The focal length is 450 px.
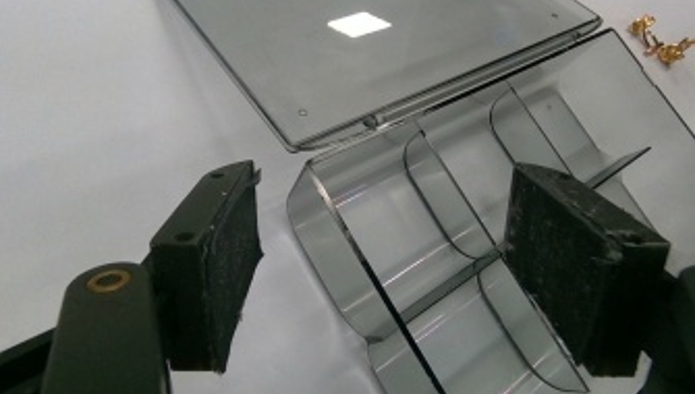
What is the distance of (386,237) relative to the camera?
19.0 cm

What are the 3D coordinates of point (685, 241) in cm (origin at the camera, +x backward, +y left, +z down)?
(-23.6, -17.5, 2.3)

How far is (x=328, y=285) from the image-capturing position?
0.171m

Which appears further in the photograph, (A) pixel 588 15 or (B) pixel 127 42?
(A) pixel 588 15

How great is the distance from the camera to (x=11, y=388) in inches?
2.34

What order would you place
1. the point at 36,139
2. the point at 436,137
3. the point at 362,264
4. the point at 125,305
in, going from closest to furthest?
the point at 125,305, the point at 362,264, the point at 36,139, the point at 436,137

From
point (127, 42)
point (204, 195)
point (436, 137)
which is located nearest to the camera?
point (204, 195)

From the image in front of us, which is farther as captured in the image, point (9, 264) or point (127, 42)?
point (127, 42)

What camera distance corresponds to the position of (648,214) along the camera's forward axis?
24.5cm

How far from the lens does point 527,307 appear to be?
202 mm

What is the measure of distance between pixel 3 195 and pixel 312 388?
12.7cm

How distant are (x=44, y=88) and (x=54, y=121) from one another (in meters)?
0.015

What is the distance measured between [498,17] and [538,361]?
0.189 metres

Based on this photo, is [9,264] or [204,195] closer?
[204,195]

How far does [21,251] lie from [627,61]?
0.884 ft

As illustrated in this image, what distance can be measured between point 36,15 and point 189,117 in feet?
0.241

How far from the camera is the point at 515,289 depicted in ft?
0.665

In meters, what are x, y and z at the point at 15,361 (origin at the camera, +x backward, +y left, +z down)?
(-0.060, 0.045, 0.022)

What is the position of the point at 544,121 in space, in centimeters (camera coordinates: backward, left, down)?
(-24.6, -10.7, -4.1)

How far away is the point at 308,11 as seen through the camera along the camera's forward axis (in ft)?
0.722

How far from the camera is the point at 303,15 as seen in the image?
21.9 cm

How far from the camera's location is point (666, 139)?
22.1cm

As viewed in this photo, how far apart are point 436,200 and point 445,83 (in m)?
0.054
